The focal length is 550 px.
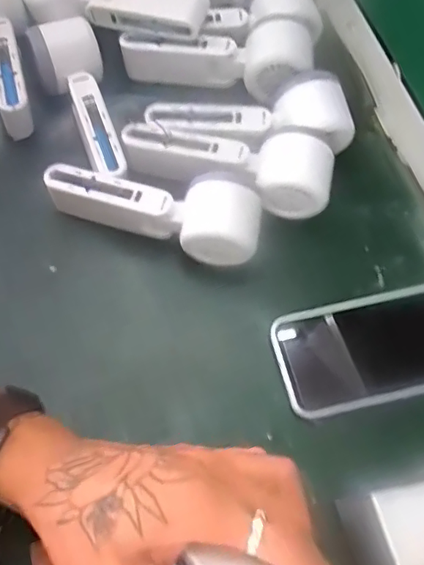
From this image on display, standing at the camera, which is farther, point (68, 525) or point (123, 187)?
point (123, 187)

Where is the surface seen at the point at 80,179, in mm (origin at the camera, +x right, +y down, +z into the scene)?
(-100, -79, 413)

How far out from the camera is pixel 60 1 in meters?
0.453

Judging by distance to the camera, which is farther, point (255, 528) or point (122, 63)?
point (122, 63)

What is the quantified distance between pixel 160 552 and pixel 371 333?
0.750ft

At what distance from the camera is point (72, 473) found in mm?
280

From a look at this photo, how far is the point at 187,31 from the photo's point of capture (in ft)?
1.492

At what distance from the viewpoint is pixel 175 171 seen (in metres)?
0.441

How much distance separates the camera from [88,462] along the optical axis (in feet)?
0.933

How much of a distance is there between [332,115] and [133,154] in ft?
0.526

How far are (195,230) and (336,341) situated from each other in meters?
0.131

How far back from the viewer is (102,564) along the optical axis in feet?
0.845

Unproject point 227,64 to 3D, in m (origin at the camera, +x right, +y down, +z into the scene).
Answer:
(0.013, -0.186, 0.467)

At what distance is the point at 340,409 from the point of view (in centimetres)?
40.1

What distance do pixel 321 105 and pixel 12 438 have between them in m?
0.329

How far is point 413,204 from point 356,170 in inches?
2.12

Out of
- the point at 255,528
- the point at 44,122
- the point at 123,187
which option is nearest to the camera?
the point at 255,528

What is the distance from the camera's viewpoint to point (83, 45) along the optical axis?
46.4 centimetres

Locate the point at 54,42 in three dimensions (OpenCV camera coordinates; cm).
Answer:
(-13.4, -20.4, 45.5)

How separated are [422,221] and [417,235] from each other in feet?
0.052

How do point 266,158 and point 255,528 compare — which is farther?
point 266,158

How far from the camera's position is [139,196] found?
41.1cm

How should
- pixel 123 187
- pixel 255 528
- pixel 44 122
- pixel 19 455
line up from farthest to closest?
pixel 44 122, pixel 123 187, pixel 19 455, pixel 255 528
